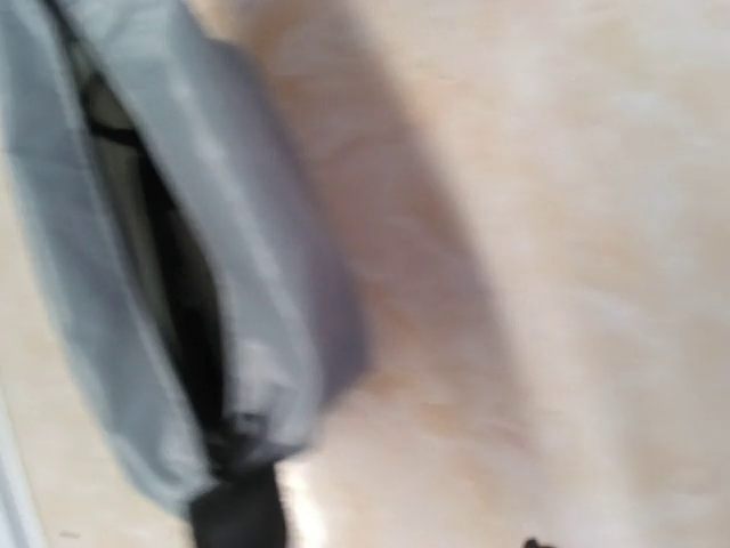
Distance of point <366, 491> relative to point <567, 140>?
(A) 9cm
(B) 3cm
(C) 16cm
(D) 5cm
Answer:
C
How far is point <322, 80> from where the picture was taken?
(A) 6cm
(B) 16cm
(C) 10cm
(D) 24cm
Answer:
D
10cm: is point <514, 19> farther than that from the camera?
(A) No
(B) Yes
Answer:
B
